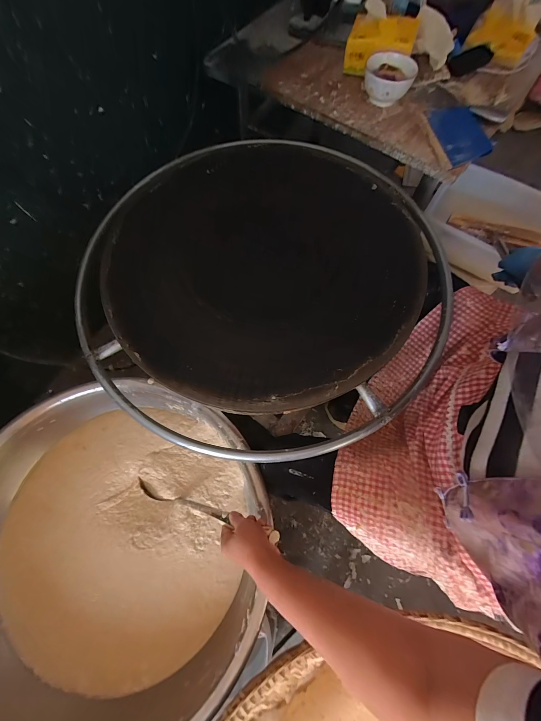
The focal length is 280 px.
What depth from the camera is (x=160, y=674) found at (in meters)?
0.509

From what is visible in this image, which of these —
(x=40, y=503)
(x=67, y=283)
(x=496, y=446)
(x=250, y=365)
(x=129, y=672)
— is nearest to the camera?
(x=496, y=446)

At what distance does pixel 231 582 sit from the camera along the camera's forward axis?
0.552 metres

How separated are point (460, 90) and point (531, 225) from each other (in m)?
0.430

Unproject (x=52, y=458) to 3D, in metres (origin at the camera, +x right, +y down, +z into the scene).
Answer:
(-0.492, 0.222, 0.627)

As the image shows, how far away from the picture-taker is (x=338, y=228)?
1.780 feet

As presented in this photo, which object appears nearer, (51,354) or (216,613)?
(216,613)

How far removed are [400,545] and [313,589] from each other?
16.9cm

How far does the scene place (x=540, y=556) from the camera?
7.94 inches

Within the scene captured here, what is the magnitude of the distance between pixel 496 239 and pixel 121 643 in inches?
47.39

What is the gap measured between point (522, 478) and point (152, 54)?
49.98 inches

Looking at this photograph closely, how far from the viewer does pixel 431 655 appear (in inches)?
10.22

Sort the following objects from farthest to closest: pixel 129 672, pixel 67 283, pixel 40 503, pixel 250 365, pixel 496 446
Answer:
1. pixel 67 283
2. pixel 40 503
3. pixel 129 672
4. pixel 250 365
5. pixel 496 446

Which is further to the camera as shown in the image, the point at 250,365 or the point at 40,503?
the point at 40,503

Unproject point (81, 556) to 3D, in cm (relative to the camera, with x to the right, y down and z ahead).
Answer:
(-38.8, 40.2, 56.9)

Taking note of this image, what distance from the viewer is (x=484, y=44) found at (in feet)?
2.157

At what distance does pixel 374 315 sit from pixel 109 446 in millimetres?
638

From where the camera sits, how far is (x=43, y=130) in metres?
0.652

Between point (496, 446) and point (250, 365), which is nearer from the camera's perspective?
point (496, 446)

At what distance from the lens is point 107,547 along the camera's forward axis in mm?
579

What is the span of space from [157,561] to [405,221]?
841 mm

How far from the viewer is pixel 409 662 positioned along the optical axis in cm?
26.0

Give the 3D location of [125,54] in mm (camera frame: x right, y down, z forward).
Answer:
(-379, -800, 726)
